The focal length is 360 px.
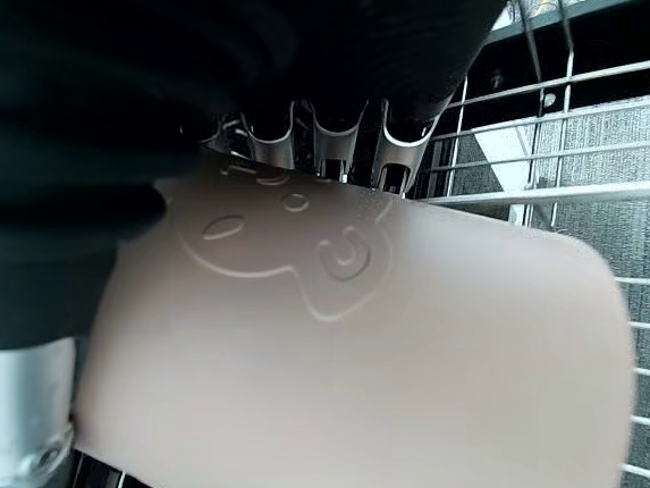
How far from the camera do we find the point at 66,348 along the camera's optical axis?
62mm

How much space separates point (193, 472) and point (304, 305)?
40 mm

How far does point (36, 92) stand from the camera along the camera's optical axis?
42 millimetres

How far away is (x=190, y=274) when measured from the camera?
0.238 feet

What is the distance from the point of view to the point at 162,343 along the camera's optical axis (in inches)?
2.67

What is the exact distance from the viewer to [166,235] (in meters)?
0.076

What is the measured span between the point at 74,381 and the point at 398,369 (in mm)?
67

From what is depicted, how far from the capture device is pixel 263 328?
69 millimetres

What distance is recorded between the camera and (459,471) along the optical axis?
0.063 meters

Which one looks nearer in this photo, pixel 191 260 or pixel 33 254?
pixel 33 254

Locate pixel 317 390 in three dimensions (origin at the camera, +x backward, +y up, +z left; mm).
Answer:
(-65, -28, 2)

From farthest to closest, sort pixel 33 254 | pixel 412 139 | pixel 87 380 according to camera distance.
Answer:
pixel 412 139
pixel 87 380
pixel 33 254

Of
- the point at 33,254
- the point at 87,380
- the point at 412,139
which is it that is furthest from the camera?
the point at 412,139

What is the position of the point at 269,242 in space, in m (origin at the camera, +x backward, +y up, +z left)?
(-0.077, 0.000, 0.012)

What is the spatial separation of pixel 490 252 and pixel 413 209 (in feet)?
0.064

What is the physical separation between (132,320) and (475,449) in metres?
0.069

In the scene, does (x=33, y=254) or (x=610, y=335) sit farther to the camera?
(x=610, y=335)

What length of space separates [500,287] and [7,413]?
96 millimetres

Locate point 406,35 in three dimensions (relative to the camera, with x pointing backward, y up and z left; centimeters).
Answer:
(-6.2, 3.4, -1.3)

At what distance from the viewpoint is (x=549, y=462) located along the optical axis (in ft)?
0.208

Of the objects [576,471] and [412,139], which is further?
[412,139]

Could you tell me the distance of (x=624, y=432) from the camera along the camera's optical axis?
0.065 m

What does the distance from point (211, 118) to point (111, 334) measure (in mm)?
47
